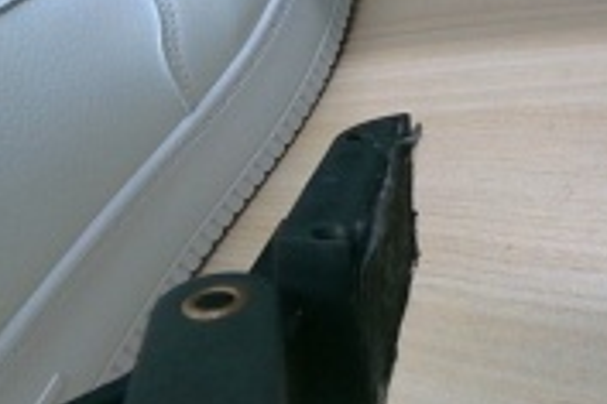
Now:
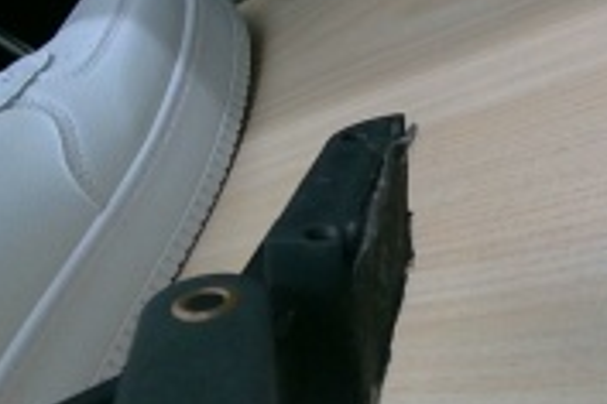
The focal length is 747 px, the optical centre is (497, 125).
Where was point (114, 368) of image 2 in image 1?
[174, 286]
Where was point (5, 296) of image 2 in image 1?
[79, 187]
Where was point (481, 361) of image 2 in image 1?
out of view
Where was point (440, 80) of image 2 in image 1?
out of view
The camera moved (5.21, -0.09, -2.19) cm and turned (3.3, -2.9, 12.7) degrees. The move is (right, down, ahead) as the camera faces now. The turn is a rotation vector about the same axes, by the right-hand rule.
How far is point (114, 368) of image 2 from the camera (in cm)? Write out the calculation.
Match in image 1: (174, 286)
Lens distortion: small
Corrected for the turn = (174, 286) rotated by (-3.3, 2.9, -12.7) degrees = (260, 391)
Shift in x = 260 − 114 = 146 px
Pixels from centre = 260 − 497 = -237 px
Depth = (focal length × move right − pixels from centre × move ahead) ÷ shift = (747 × 5.21 − (-237) × (-2.19)) ÷ 146 = (3891.87 − 519.03) ÷ 146 = 3372.84 ÷ 146 = 23.1 cm
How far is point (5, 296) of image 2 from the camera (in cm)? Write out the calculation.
Match in image 1: (79, 187)
Lens distortion: too large to triangulate
Estimated depth ≈ 20.9 cm
